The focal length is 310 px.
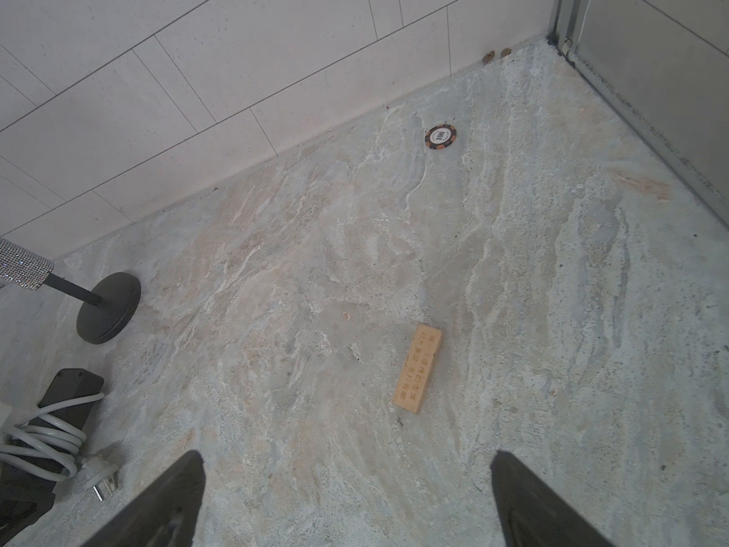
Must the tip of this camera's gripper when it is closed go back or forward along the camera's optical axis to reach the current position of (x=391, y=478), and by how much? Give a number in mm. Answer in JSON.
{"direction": "forward", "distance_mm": 167}

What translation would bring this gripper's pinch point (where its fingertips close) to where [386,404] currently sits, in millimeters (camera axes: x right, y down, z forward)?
(25, 61, 196)

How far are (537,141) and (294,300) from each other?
13.28 inches

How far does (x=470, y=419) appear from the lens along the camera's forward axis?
10.37 inches

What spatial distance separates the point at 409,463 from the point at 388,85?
485 millimetres

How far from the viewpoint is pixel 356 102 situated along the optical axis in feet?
1.640

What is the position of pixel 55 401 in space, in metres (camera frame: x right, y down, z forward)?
(-0.389, 0.149, 0.356)

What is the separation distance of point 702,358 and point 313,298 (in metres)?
0.342

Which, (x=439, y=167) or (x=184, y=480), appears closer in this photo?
(x=184, y=480)

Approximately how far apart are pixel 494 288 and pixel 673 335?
13.2cm

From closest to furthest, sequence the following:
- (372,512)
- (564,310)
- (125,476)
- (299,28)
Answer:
1. (372,512)
2. (564,310)
3. (125,476)
4. (299,28)

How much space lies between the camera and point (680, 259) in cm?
27.8

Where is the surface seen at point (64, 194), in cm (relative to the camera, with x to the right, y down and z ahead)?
(-52.4, -12.8, 51.0)

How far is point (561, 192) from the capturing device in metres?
0.338

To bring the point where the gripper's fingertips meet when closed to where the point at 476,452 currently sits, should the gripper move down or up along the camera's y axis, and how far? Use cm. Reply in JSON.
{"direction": "down", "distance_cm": 8.2}

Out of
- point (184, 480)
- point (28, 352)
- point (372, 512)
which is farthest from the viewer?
point (28, 352)

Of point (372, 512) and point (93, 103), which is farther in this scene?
point (93, 103)

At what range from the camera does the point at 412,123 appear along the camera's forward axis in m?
0.461

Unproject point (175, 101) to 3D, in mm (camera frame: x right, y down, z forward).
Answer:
(-277, -232, 442)

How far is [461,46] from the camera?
0.478 meters

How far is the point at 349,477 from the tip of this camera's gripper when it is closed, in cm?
21.1

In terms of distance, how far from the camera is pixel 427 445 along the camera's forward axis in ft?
0.864

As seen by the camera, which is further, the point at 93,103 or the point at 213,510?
the point at 93,103

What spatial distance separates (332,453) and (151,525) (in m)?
0.243

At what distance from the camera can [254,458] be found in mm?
300

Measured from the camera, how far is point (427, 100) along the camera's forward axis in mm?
474

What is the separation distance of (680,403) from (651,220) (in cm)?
15.2
